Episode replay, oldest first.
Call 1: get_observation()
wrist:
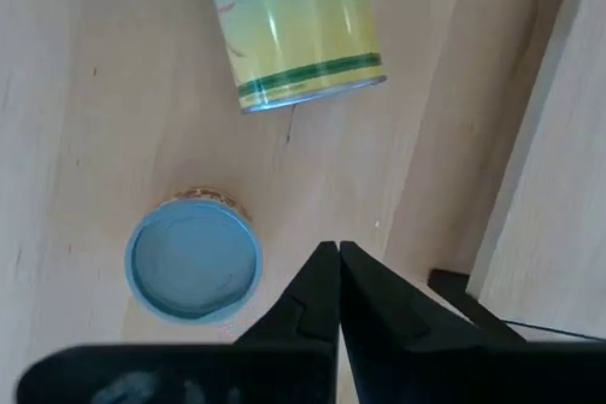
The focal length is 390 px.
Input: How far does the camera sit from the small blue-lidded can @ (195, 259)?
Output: about 7.5 in
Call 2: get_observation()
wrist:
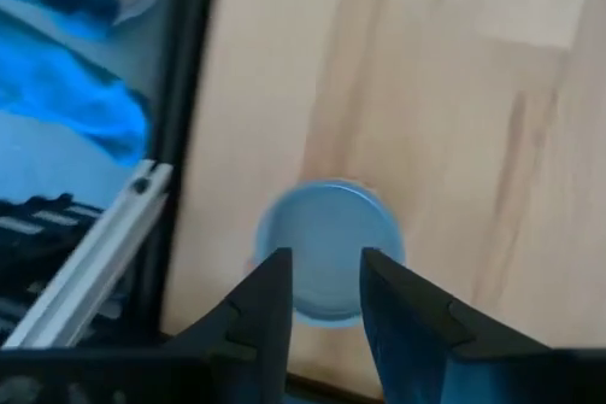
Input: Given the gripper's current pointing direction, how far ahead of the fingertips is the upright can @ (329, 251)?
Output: about 2.0 in
